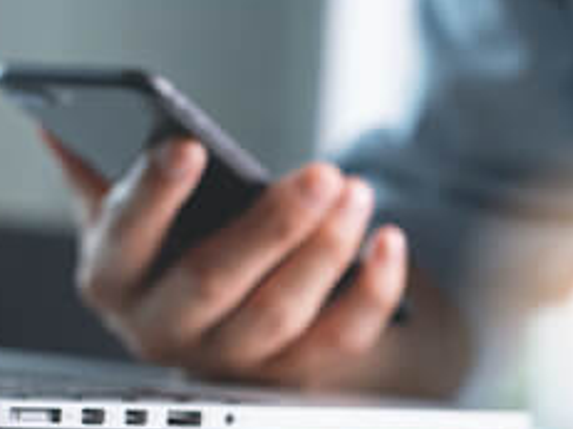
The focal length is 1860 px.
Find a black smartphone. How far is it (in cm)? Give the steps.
Position in the image: (135, 127)
Endpoints: (1, 63), (408, 311)
Apparent span = sqrt((408 - 1)^2 + (311 - 63)^2) = 477 px
Physical span: about 15.2 cm
Distance = focal length * physical span / apparent span = 1860 * 15.2 / 477 = 59.3 cm
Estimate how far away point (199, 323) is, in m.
0.634
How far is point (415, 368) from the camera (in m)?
0.799
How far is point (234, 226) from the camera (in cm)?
61.9
